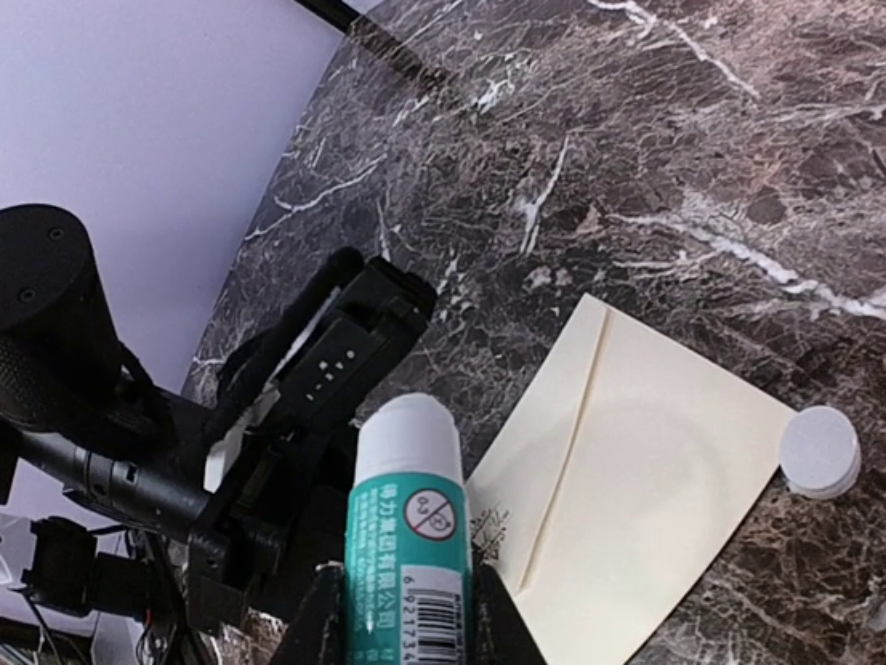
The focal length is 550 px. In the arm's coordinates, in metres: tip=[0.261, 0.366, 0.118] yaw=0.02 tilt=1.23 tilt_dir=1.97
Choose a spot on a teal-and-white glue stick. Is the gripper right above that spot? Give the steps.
Teal-and-white glue stick: pixel (407, 540)
Spot straight below the gripper: (646, 595)
Error right in the image ≈ 0.011 m (as if seen from straight overhead; perspective puts the point's pixel left of the landing spot)
Error up in the image ≈ 0.006 m
Image right, in the arm's axes = (cos(yaw), sin(yaw)) = (cos(0.02), sin(0.02)) = (1.000, 0.020)
Image up, in the arm's axes = (-sin(yaw), cos(yaw)) = (-0.020, 1.000)
Move = error right × image right + error up × image up = 0.011 × (1.000, 0.020) + 0.006 × (-0.020, 1.000) = (0.011, 0.006) m
Goal = tip + move = (0.261, 0.366) + (0.011, 0.006) = (0.272, 0.372) m
Length of the move = √(0.011² + 0.006²) = 0.013 m
Lined up (within 0.02 m)? 0.013 < 0.02, so yes
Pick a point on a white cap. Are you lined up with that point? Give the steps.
White cap: pixel (821, 452)
Spot straight below the gripper: (646, 595)
Error right in the image ≈ 0.069 m
Error up in the image ≈ 0.023 m
Image right, in the arm's axes = (cos(yaw), sin(yaw)) = (cos(0.02), sin(0.02)) = (1.000, 0.020)
Image up, in the arm's axes = (-sin(yaw), cos(yaw)) = (-0.020, 1.000)
Move = error right × image right + error up × image up = 0.069 × (1.000, 0.020) + 0.023 × (-0.020, 1.000) = (0.069, 0.024) m
Goal = tip + move = (0.261, 0.366) + (0.069, 0.024) = (0.330, 0.390) m
Length of the move = √(0.069² + 0.024²) = 0.073 m
Lined up (within 0.02 m)? 0.073 ≥ 0.02, so no
